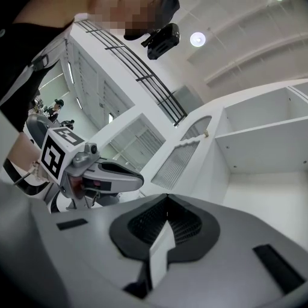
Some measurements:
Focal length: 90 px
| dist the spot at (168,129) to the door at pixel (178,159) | 175 cm. |
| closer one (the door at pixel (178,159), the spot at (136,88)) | The door at pixel (178,159). |
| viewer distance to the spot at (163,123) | 197 cm. |
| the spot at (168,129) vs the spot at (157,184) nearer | The spot at (157,184). |
